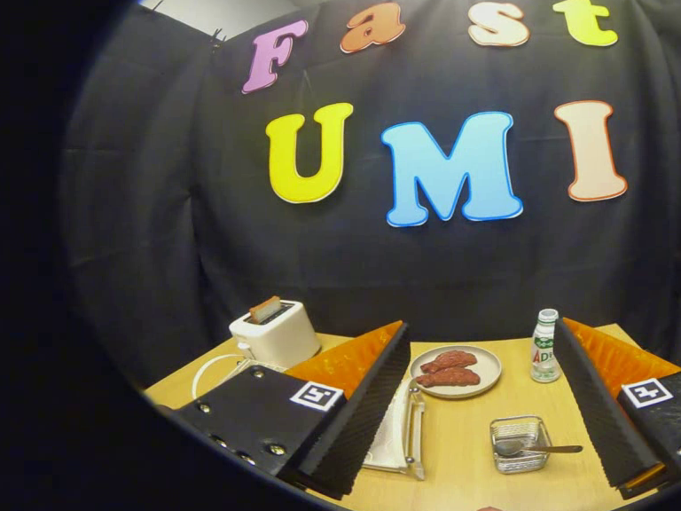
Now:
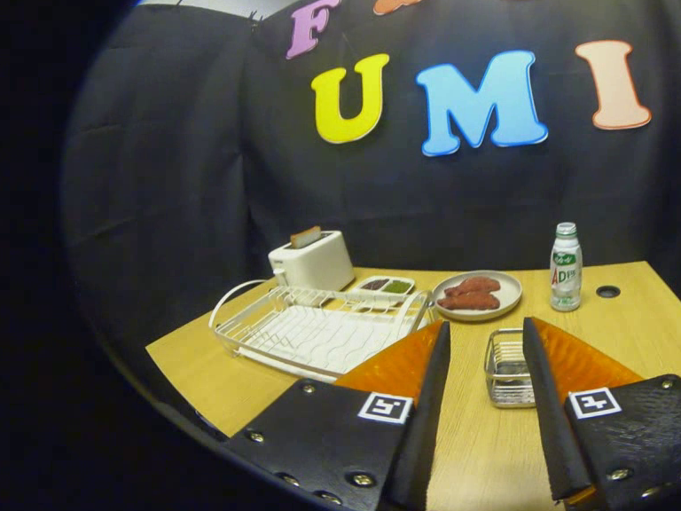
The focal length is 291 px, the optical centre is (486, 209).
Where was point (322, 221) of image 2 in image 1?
[279, 285]
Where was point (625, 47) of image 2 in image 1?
[606, 109]
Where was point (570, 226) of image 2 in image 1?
[552, 314]
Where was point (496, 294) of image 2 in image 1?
[474, 368]
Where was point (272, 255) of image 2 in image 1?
[233, 326]
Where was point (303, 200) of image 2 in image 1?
[256, 258]
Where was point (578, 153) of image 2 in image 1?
[550, 224]
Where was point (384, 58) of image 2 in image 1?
[347, 108]
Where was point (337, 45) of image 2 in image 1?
[297, 84]
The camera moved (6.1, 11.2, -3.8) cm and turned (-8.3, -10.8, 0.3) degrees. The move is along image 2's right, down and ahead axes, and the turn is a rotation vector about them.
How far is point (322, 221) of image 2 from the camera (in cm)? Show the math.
Match in image 1: (279, 285)
Lens distortion: too large to triangulate
Depth ≈ 89.2 cm
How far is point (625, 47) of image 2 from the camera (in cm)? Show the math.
Match in image 1: (606, 109)
Lens distortion: too large to triangulate
Depth ≈ 62.9 cm
